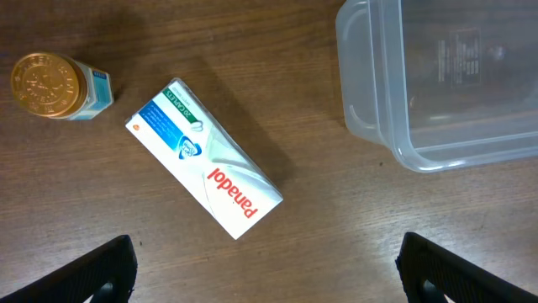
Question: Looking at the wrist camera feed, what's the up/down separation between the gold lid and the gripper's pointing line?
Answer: In the gripper's frame, the gold lid sits relative to its pointing line, up or down, at 3.4 cm up.

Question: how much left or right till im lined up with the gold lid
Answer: Centering the tool tip on the gold lid calls for a sideways translation of 13.4 cm to the left.

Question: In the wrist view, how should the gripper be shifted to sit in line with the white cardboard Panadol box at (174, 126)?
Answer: Getting the TCP in line with the white cardboard Panadol box takes 6.8 cm to the left and 0.2 cm up.

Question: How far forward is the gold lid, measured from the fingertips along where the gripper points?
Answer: Only counting the approach direction, the gold lid is forward of the fingertip plane by 9.3 cm.

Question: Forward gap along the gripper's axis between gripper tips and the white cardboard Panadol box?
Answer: The white cardboard Panadol box lies ahead of the gripper tips, along the gripper axis, by 11.3 cm.

